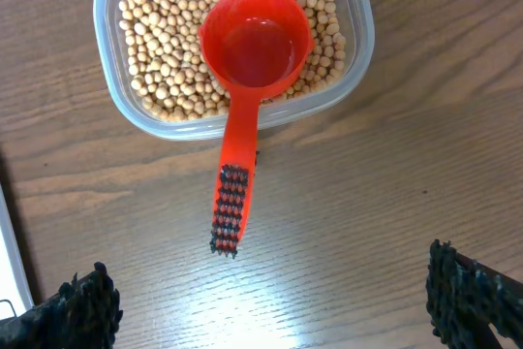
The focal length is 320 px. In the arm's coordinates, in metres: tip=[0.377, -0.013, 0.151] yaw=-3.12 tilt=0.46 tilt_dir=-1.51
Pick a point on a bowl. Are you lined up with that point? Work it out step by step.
Bowl: pixel (279, 112)
Spot straight below the gripper: (265, 223)
Error right in the image ≈ 0.009 m
Error up in the image ≈ 0.074 m
Image right, in the arm's axes = (cos(yaw), sin(yaw)) = (cos(-3.12), sin(-3.12)) = (-1.000, -0.022)
Image up, in the arm's axes = (-sin(yaw), cos(yaw)) = (0.022, -1.000)
Move = error right × image right + error up × image up = 0.009 × (-1.000, -0.022) + 0.074 × (0.022, -1.000) = (-0.007, -0.074) m
Target = tip + move = (0.377, -0.013) + (-0.007, -0.074) = (0.370, -0.087) m
Length of the move = √((-0.007)² + (-0.074)²) = 0.074 m
Lined up (within 0.02 m)? 0.074 ≥ 0.02, so no
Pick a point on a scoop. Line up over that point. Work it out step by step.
Scoop: pixel (258, 43)
Spot straight below the gripper: (265, 223)
Error right in the image ≈ -0.005 m
Error up in the image ≈ 0.124 m
Image right, in the arm's axes = (cos(yaw), sin(yaw)) = (cos(-3.12), sin(-3.12)) = (-1.000, -0.022)
Image up, in the arm's axes = (-sin(yaw), cos(yaw)) = (0.022, -1.000)
Move = error right × image right + error up × image up = -0.005 × (-1.000, -0.022) + 0.124 × (0.022, -1.000) = (0.008, -0.124) m
Target = tip + move = (0.377, -0.013) + (0.008, -0.124) = (0.385, -0.137) m
Length of the move = √(0.008² + (-0.124)²) = 0.124 m
Lined up before the move (within 0.02 m)? 0.124 ≥ 0.02, so no
